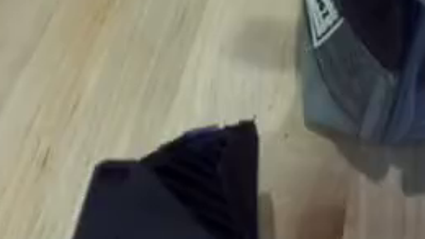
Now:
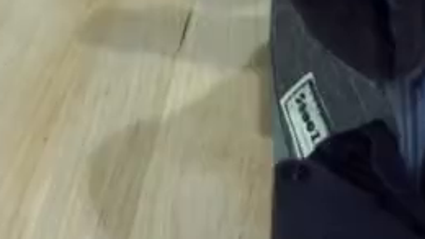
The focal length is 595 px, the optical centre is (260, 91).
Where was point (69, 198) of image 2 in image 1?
[122, 70]
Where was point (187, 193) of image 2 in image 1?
[225, 69]
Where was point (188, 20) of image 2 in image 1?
out of view
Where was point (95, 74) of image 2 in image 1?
out of view
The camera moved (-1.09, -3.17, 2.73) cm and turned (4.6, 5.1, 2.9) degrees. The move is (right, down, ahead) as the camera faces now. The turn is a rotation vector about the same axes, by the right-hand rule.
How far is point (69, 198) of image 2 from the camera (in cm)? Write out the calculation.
Match in image 1: (122, 70)
Lens distortion: small
With the camera's turn undone = (122, 70) rotated by (-4.6, -5.1, -2.9) degrees = (65, 126)
Shift in y = 126 - 198 = -72 px
Pixels from centre = 126 - 91 = 35 px
Depth = (focal length * move down - pixels from centre * move ahead) / shift = (595 * (-3.17) - 35 * 2.73) / (-72) = (-1886.15 - 95.55) / (-72) = -1981.7 / (-72) = 27.5 cm
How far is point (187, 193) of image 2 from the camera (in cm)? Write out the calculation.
Match in image 1: (225, 69)
Lens distortion: small
With the camera's turn undone = (225, 69) rotated by (-4.6, -5.1, -2.9) degrees = (172, 120)
Shift in y = 120 - 193 = -73 px
Pixels from centre = 120 - 91 = 29 px
Depth = (focal length * move down - pixels from centre * move ahead) / shift = (595 * (-3.17) - 29 * 2.73) / (-73) = (-1886.15 - 79.17) / (-73) = -1965.32 / (-73) = 26.9 cm
